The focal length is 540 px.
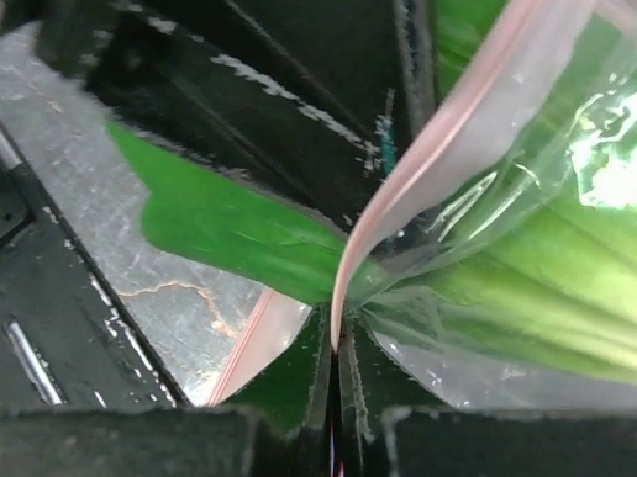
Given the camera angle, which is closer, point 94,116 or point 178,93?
point 178,93

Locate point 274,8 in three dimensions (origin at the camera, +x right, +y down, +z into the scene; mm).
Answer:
(-7, -38, 88)

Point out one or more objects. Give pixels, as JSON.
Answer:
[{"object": "leek", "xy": [611, 275]}, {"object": "zipper", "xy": [464, 102]}]

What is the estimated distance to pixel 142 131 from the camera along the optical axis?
0.323 ft

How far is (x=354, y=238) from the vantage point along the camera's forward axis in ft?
0.359

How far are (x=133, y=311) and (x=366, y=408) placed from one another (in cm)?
32.1

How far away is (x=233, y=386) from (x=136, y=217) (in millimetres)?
143

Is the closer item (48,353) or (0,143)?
(48,353)

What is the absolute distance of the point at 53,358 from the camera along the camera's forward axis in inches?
14.35

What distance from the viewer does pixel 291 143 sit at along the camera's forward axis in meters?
0.103

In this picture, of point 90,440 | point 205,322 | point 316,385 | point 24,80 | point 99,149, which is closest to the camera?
point 90,440

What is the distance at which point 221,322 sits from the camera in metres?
0.353

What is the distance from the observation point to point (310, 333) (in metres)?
0.116

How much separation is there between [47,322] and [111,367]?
6.0 centimetres

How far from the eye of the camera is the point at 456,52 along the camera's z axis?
98 mm

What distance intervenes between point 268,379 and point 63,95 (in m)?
0.422

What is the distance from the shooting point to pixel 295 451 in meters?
0.044

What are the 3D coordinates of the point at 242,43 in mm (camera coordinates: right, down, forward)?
(-13, -33, 91)
